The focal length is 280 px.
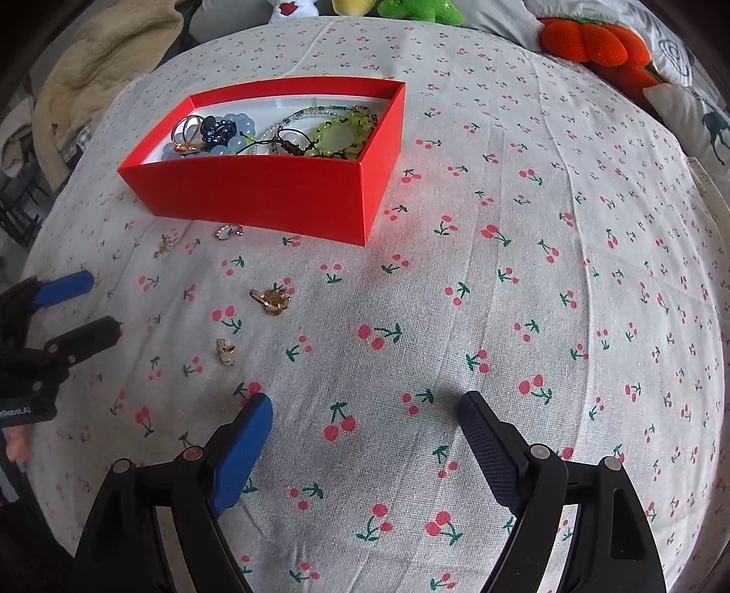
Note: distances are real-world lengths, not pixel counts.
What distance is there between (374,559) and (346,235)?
0.496 feet

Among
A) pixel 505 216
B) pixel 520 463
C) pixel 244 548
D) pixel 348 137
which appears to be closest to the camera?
pixel 520 463

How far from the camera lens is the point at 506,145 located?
16.7cm

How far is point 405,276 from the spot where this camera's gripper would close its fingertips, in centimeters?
6.1

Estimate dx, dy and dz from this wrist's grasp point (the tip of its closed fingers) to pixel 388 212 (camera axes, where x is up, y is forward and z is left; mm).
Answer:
(98, 22, -11)

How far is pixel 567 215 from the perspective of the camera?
0.148 meters

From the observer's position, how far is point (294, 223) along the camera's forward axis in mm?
141

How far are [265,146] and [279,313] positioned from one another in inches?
3.84

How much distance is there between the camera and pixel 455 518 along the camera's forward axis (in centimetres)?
9.2

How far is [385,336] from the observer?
124mm

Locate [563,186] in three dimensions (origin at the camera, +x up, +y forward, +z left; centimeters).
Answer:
(10.1, 15.5, -14.8)

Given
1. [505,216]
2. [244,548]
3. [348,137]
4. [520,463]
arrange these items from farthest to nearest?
1. [505,216]
2. [348,137]
3. [244,548]
4. [520,463]

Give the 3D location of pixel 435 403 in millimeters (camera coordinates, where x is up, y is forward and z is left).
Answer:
(-35, 113, -29)

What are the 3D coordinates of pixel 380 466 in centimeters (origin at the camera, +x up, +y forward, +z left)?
(-5.9, 10.3, -0.6)

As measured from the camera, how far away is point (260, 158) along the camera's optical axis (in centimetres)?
9.9

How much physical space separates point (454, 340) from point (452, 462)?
0.054 metres

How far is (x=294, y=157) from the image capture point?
0.315 feet

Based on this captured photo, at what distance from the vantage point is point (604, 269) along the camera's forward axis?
133 mm

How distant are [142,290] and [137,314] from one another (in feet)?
0.056

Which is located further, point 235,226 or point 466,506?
point 235,226

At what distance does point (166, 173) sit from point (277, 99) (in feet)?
0.295

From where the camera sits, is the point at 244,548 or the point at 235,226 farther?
the point at 235,226

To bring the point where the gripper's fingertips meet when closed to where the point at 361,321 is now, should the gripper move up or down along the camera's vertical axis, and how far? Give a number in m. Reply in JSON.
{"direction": "up", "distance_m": 0.036}

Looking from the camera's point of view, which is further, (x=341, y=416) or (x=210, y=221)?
(x=210, y=221)

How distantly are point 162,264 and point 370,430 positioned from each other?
0.534 feet

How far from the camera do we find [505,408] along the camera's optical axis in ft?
0.360

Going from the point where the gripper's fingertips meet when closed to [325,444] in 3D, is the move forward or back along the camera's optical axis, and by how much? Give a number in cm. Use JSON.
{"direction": "back", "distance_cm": 2.1}
